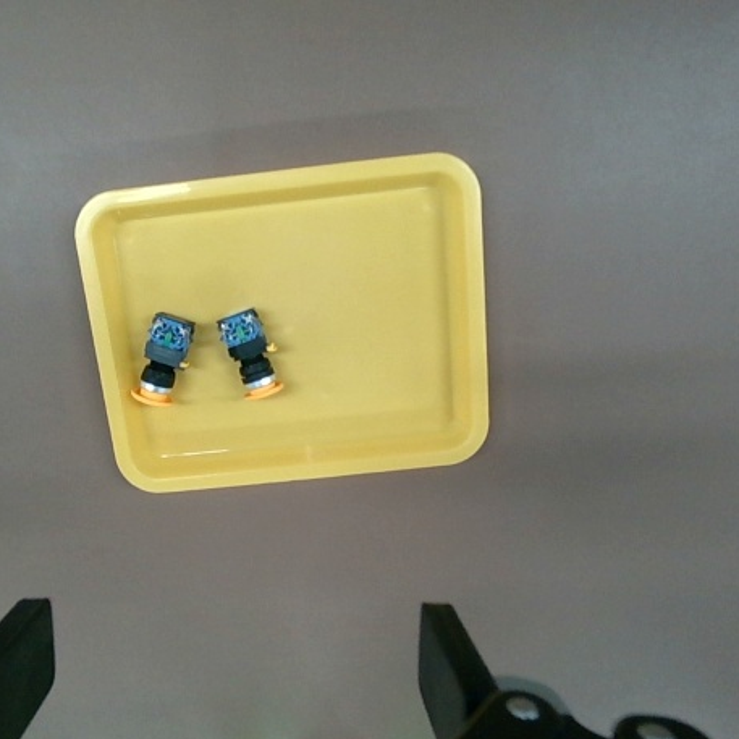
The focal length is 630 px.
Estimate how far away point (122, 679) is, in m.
0.650
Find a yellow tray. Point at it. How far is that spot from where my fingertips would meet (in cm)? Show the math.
Where the fingertips would meet: pixel (244, 618), depth ≈ 16.4 cm
Yellow tray: pixel (427, 453), depth ≈ 55.8 cm
Forward = object depth − fingertip depth = 55.8 − 16.4 = 39.4 cm
Right of the fingertips ≈ 13.7 cm
Down from the fingertips ≈ -0.4 cm
Distance = √(forward² + right² + down²) = √(39.4² + 13.7² + (-0.4)²) = 41.7 cm
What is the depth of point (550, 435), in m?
0.575
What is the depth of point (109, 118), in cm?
51.8
